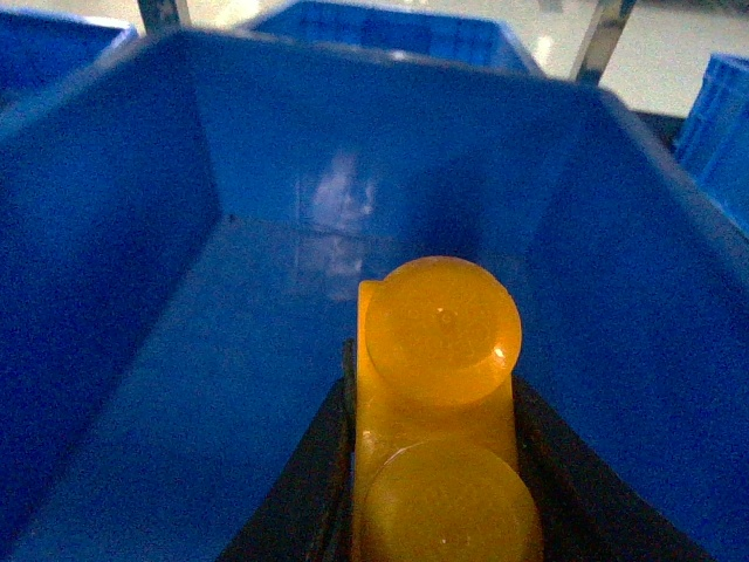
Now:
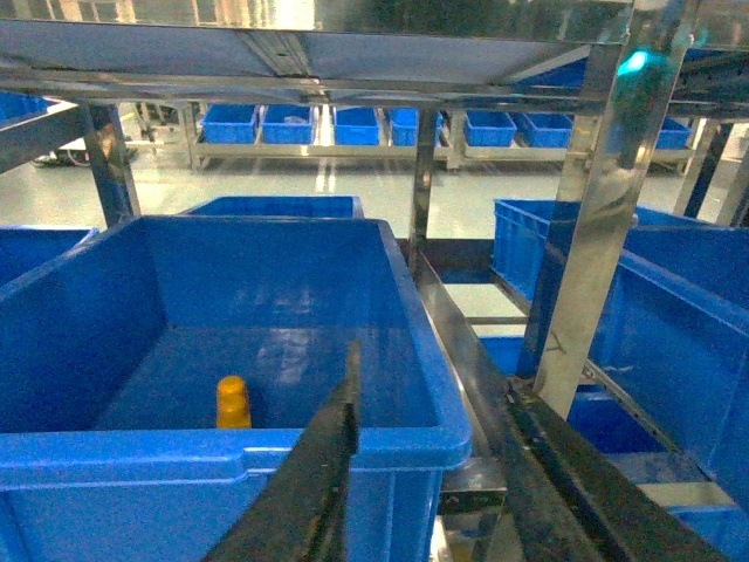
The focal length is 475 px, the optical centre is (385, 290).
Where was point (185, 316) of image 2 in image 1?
[249, 203]
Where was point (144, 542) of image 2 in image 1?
out of view
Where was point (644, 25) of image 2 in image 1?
out of view
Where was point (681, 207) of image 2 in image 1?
out of view
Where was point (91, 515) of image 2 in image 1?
out of view
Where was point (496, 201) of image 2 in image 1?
[717, 57]
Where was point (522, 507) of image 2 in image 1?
on the gripper
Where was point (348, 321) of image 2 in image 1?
[498, 246]
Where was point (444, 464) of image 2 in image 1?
out of view
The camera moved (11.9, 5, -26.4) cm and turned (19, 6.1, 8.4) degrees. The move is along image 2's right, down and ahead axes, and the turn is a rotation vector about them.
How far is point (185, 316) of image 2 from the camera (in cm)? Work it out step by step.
In image 1: (249, 203)
Lens distortion: small
Corrected for the turn = (249, 203) rotated by (-19, -6.1, -8.4) degrees = (192, 387)
Disparity in y = 387 - 316 = 71 px
Pixels from centre = 387 - 290 = 97 px
Depth = (focal length * move down - pixels from centre * move ahead) / disparity = (475 * 5 - 97 * (-26.4)) / 71 = (2375 - (-2560.8)) / 71 = 4935.8 / 71 = 69.5 cm
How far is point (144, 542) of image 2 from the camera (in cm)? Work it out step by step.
In image 1: out of view, so can't triangulate
Depth: about 24.8 cm
